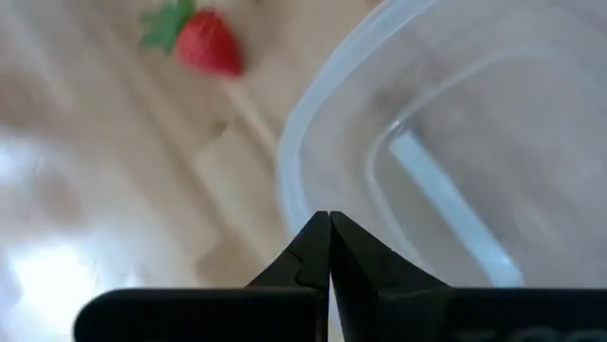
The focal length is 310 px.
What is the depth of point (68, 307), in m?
0.216
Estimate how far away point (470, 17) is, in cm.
13.6
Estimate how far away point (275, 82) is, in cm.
16.1
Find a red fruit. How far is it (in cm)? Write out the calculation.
Pixel: (207, 47)
Opposite edges: (183, 28), (240, 56)
Apparent span = √((240 − 183)² + (56 − 28)²) = 64 px
Physical span ≈ 3.1 cm
Depth = focal length × physical span ÷ apparent span = 310 × 3.1 ÷ 64 = 15.0 cm
